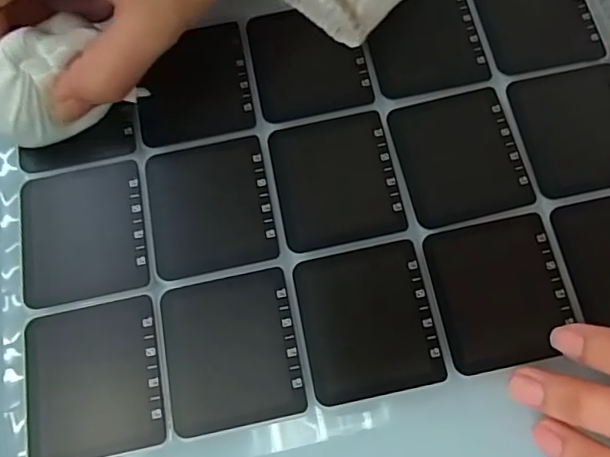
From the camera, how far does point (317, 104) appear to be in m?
0.23

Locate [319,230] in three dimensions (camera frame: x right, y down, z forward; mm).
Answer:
(6, 1, 220)

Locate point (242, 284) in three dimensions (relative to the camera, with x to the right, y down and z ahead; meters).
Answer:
(-0.024, 0.022, 0.216)

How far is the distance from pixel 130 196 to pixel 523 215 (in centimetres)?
16.3

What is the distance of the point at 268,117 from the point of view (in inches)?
9.23

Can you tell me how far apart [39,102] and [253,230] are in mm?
97

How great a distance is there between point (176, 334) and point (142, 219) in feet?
0.17

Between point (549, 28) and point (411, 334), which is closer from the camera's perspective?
point (411, 334)

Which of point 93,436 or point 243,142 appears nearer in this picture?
point 93,436

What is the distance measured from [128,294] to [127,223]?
0.098ft

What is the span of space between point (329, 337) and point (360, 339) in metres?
0.01

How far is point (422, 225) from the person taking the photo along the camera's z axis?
0.22m

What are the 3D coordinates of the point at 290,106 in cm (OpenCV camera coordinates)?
(-0.6, -5.4, 23.5)

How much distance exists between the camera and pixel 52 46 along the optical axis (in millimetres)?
209

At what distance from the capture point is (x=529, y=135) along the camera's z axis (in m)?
0.22

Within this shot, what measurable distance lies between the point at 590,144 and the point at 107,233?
20.6 cm

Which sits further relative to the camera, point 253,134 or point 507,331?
point 253,134

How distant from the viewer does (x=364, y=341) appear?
20.6cm

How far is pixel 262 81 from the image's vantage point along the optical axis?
0.24m

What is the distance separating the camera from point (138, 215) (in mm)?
229

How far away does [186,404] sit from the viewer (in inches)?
8.07
